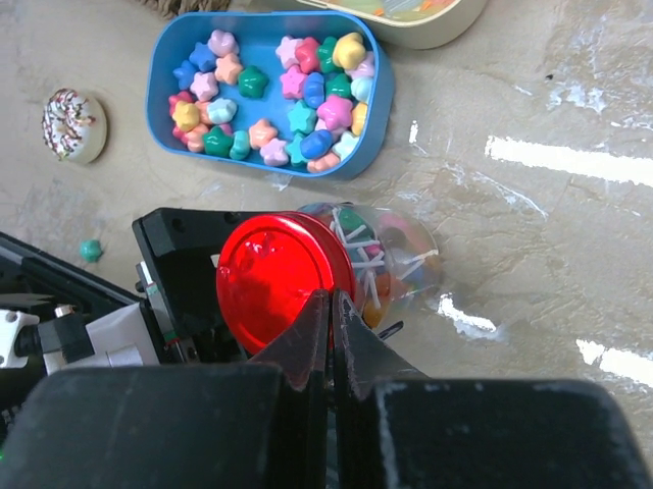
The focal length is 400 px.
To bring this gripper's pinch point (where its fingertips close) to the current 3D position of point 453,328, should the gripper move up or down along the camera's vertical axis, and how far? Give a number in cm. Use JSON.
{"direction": "down", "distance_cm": 3.3}

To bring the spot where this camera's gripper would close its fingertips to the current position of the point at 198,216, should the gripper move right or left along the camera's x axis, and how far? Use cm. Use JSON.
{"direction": "left", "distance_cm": 6.6}

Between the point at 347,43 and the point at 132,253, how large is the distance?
281 mm

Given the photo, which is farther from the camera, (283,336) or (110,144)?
(110,144)

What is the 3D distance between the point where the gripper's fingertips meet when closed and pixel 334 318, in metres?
0.03

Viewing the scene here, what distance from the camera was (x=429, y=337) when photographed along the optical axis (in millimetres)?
271

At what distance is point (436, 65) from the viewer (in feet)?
0.85

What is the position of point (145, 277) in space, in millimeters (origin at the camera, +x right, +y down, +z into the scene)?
(-92, 13, 195)

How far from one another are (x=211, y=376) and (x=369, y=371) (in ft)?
0.17

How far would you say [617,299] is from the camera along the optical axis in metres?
0.22

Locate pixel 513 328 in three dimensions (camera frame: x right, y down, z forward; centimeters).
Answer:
(11.1, 4.8, 24.8)

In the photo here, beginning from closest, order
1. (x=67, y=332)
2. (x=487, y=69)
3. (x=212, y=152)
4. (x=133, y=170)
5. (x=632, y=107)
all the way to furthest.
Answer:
(x=67, y=332) → (x=632, y=107) → (x=487, y=69) → (x=212, y=152) → (x=133, y=170)

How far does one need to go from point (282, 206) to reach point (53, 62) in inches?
12.97

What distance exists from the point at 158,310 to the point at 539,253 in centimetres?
21.4

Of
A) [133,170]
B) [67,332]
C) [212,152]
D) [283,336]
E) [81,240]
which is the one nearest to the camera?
[283,336]

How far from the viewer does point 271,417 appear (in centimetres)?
3.7

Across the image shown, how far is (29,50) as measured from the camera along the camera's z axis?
17.43 inches

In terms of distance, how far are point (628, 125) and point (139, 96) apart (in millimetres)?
385

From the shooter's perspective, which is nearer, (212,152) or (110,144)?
(212,152)

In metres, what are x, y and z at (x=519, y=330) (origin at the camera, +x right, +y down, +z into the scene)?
(0.114, 0.049, 0.246)

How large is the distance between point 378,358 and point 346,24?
0.23m

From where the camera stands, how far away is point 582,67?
0.737 ft

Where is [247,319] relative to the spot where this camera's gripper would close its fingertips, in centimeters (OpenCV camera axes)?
(-3.4, 1.0, 1.4)

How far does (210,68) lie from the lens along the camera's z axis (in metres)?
0.32

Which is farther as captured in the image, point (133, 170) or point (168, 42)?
point (133, 170)

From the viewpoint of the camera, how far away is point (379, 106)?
0.24 m

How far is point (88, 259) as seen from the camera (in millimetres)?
406
